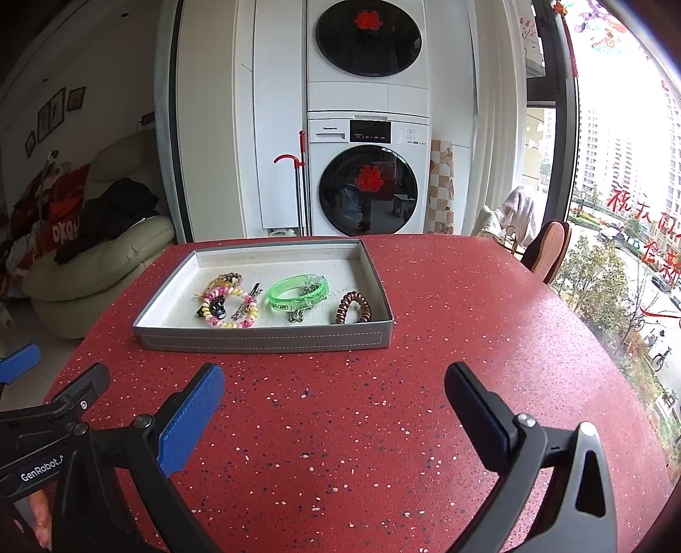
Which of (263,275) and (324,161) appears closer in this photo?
(263,275)

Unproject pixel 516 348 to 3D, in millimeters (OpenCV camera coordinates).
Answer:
(214, 68, 246)

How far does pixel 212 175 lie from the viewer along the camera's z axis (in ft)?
2.928

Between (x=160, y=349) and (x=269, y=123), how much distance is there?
118.8 cm

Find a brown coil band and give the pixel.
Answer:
[353,307]

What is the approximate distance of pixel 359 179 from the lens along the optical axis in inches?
46.77

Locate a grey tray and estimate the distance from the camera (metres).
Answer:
(264, 340), 0.245 metres

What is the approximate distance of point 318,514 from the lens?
0.414 ft

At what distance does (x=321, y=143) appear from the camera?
1.086 metres

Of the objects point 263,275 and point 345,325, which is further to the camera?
point 263,275

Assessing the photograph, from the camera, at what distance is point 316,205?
125.4 centimetres

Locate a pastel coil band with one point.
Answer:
(230,308)

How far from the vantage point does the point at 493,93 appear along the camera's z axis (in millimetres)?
747

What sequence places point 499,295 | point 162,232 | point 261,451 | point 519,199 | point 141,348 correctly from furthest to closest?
point 162,232 > point 519,199 > point 499,295 > point 141,348 > point 261,451

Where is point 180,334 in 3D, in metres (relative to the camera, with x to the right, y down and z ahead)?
(-0.158, 0.046, 0.236)

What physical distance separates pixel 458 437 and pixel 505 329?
0.168 meters

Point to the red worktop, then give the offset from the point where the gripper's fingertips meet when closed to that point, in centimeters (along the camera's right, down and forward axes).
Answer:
(383, 426), offset (3.9, 7.2, 5.8)

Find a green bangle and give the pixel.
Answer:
[298,291]

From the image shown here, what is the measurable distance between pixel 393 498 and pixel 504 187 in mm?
1201

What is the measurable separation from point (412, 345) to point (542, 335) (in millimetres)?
189

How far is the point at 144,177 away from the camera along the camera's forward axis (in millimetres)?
1065

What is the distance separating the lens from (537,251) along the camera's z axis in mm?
646
